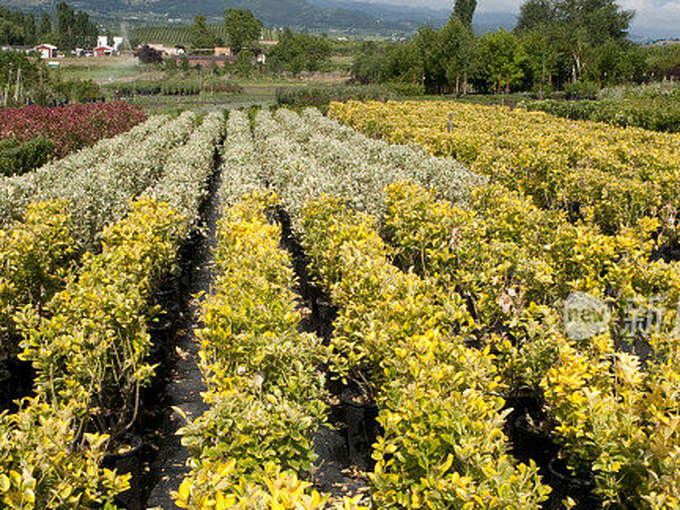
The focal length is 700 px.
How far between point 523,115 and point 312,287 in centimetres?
2117

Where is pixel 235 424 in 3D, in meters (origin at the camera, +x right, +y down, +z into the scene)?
(-0.59, 0.95, 3.83)

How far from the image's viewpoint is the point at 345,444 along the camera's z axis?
6.84 m

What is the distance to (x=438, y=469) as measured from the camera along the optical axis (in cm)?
358

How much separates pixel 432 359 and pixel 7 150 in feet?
62.2

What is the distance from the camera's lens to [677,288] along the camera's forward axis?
6.67 metres

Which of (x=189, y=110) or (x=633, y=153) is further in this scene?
(x=189, y=110)

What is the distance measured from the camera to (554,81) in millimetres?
68777

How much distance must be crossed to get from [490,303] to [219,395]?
3.64 metres

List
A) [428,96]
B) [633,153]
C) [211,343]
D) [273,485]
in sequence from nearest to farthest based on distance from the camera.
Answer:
[273,485]
[211,343]
[633,153]
[428,96]

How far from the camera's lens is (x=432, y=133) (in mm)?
22422

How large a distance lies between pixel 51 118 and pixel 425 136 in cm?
1448

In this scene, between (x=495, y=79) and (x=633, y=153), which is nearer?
(x=633, y=153)

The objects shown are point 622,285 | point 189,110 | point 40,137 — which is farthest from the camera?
point 189,110

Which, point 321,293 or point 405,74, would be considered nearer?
point 321,293

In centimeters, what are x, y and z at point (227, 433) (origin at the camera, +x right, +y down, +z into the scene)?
(-64, 102, 386)

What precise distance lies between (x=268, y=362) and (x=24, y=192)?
9105mm

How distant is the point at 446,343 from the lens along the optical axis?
4908 mm

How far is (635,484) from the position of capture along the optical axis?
13.7ft

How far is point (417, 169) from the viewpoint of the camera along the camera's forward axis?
15251mm

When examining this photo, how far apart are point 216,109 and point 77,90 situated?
9.62m

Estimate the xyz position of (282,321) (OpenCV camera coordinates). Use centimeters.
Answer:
(-48, 55, 568)

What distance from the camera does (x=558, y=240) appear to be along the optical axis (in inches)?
339
